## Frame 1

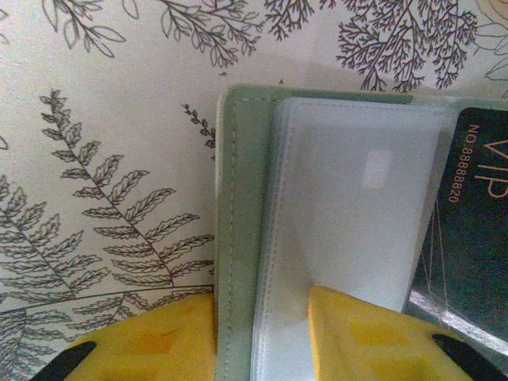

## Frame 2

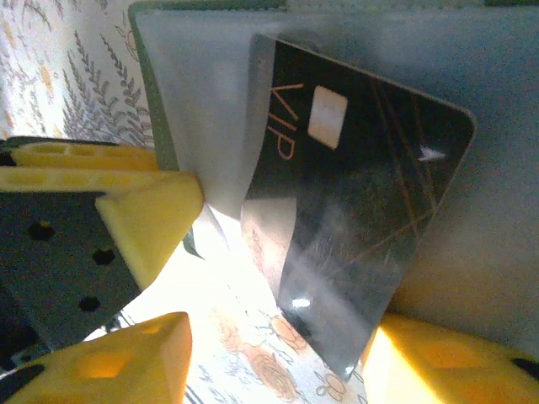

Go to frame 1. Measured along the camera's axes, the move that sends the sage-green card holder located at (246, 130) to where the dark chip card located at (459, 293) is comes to 72 mm to the right, 50 mm down and 28 mm forward.
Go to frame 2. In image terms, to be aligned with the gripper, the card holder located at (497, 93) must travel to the left.
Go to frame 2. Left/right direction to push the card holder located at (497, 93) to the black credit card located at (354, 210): left.
